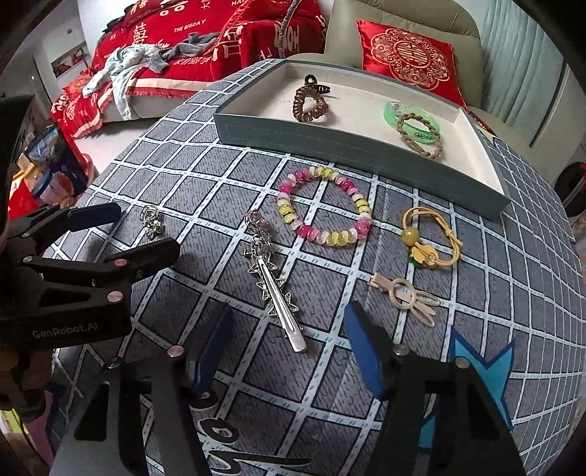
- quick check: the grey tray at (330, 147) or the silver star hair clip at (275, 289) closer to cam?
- the silver star hair clip
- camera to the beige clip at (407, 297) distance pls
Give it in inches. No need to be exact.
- 5 inches
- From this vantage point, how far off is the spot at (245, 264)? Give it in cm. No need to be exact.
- 14 centimeters
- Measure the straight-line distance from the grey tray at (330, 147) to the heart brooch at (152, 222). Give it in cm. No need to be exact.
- 16 centimeters
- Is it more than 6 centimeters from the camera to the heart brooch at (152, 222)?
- yes
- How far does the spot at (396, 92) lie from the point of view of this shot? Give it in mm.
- 248 millimeters
